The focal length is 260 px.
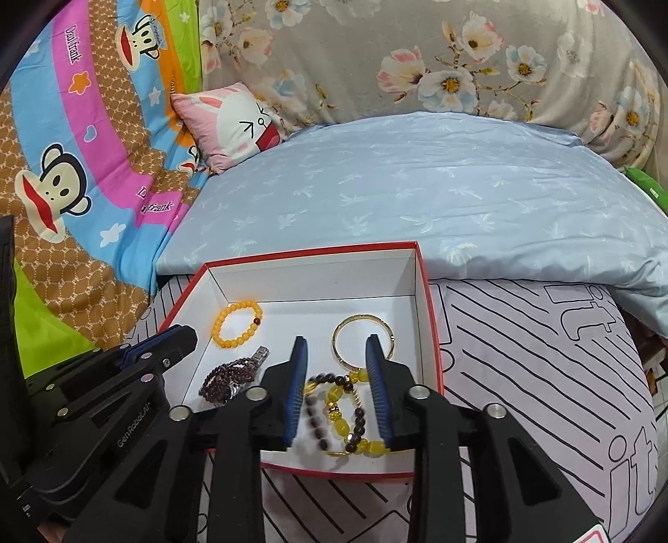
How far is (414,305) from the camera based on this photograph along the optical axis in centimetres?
24.9

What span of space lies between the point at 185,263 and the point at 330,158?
410 mm

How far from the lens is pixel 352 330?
9.51 inches

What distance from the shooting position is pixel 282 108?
2.824ft

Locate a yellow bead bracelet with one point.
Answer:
(238, 325)

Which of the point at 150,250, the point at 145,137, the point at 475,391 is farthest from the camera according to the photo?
the point at 145,137

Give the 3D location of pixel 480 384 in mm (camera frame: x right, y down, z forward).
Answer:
(115, 82, 171)

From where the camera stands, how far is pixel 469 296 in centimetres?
23.8

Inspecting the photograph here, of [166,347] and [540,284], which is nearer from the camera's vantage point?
[166,347]

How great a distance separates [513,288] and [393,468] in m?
0.21

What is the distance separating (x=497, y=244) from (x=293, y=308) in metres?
0.23

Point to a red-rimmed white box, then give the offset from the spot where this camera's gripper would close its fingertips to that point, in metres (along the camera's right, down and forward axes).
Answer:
(311, 252), offset (-0.024, -0.063, 0.114)

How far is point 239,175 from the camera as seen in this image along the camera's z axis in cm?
62.6

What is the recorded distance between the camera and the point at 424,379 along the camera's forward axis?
18.1 centimetres

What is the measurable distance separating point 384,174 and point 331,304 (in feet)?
0.94

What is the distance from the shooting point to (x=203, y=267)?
26.6 cm

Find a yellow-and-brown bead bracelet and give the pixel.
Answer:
[337, 411]

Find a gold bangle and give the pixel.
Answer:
[363,341]

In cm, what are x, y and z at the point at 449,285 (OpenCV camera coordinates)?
(12.0, 0.5, 25.5)

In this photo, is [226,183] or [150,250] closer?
[150,250]

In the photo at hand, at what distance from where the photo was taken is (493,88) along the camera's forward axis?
60.0 centimetres

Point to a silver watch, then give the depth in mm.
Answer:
(261, 354), 233 mm
